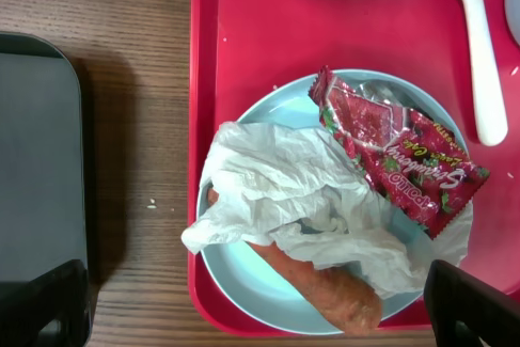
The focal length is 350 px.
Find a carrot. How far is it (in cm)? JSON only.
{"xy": [343, 298], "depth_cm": 22.2}
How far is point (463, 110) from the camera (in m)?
0.239
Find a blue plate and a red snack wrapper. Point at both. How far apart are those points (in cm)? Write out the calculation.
Blue plate: at (249, 281), depth ~ 24.4 cm
Red snack wrapper: at (416, 169), depth ~ 22.3 cm
Gap in the image plane ~ 13.5 cm
Depth gap = 24.4 - 22.3 = 2.1 cm
Total distance = sqrt(gap in the image plane**2 + depth gap**2) = sqrt(13.5**2 + 2.1**2) = 13.7 cm
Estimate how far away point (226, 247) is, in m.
0.236
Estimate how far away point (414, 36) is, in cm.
22.2
